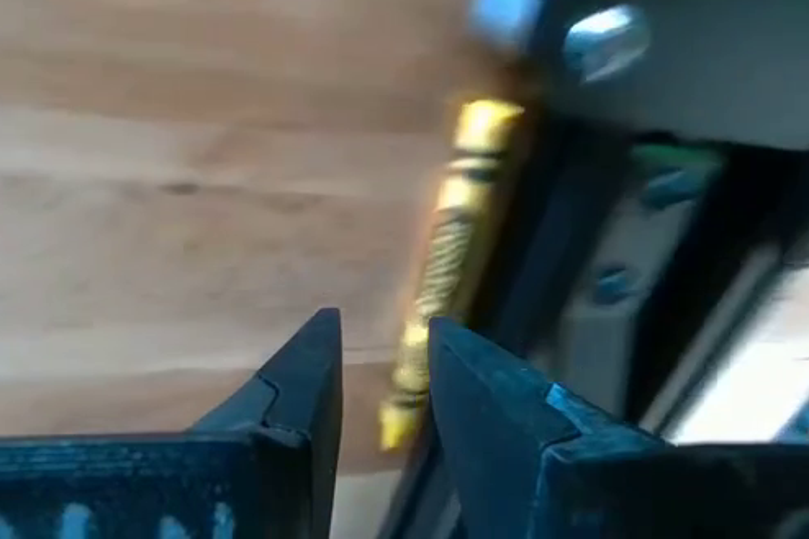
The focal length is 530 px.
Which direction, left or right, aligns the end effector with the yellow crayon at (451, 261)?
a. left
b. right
b. right
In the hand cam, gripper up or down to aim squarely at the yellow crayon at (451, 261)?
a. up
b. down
a. up
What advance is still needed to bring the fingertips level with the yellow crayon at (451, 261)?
14 mm
